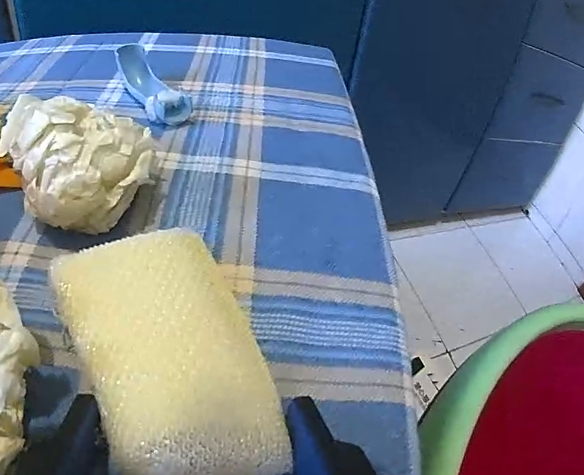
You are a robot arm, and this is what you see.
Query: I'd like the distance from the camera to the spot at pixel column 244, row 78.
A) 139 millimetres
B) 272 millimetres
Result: B
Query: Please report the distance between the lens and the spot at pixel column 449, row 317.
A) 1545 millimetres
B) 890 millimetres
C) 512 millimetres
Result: B
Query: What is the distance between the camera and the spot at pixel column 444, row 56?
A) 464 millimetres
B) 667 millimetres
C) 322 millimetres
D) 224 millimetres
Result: B
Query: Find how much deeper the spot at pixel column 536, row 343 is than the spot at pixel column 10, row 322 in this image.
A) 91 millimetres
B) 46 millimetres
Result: A
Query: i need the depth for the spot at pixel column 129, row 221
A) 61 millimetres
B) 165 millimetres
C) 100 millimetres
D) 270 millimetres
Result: B
